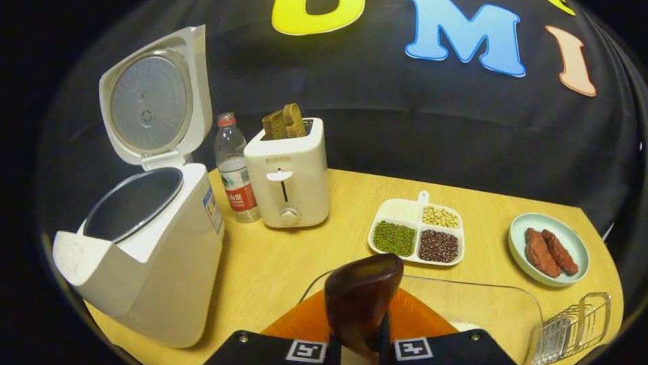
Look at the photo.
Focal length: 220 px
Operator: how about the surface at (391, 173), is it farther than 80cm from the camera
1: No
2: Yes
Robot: 1
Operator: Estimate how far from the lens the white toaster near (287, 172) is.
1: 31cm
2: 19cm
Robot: 1
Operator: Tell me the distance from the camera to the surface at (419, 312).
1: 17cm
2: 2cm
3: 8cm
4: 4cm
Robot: 3
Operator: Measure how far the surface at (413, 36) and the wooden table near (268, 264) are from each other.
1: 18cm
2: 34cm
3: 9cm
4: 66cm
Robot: 4
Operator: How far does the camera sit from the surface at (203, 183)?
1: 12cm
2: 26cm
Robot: 2
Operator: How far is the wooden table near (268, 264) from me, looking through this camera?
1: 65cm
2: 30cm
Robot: 2
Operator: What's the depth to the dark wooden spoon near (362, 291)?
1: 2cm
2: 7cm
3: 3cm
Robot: 2
